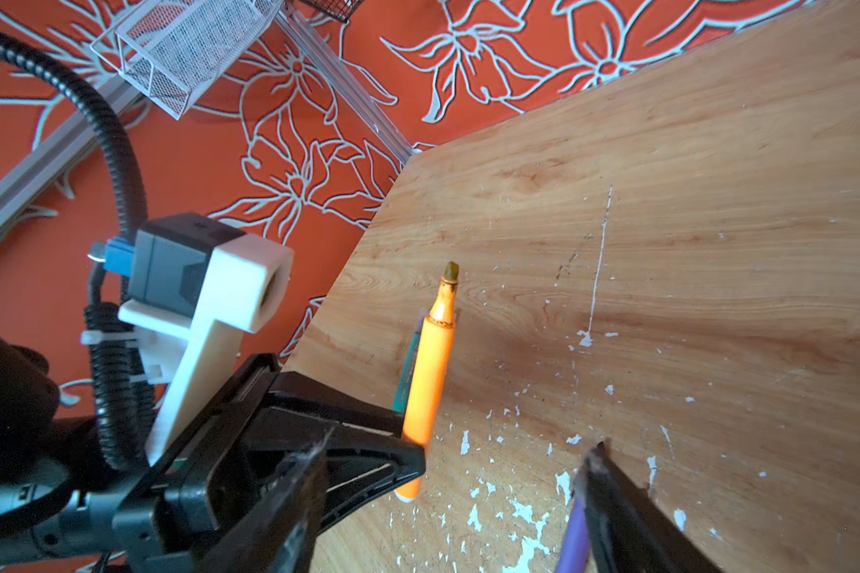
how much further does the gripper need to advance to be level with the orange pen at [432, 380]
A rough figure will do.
about 2 inches
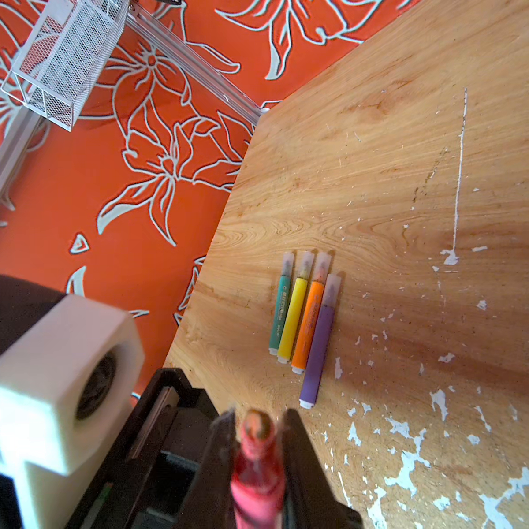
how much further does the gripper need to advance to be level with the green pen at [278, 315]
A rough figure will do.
about 10 inches
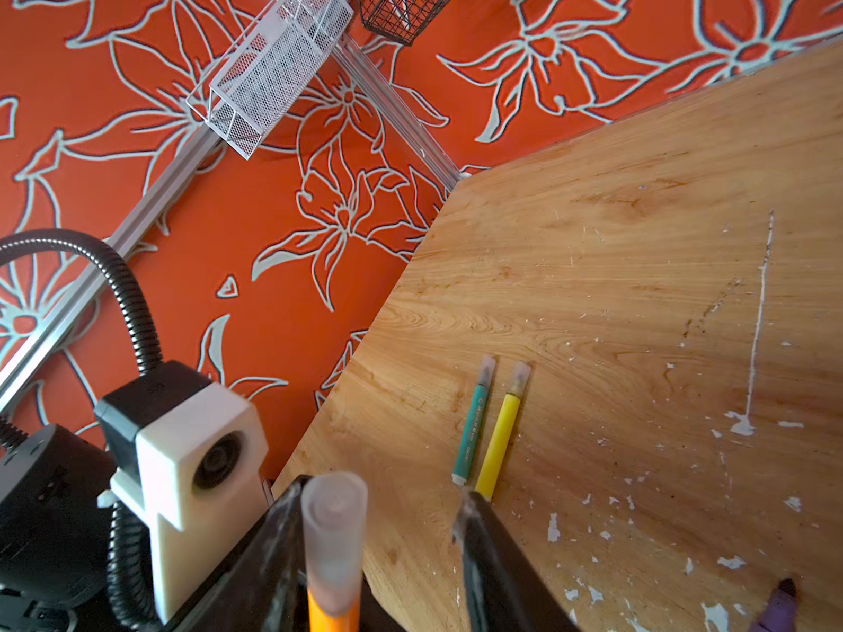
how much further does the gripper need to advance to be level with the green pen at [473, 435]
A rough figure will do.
about 8 inches
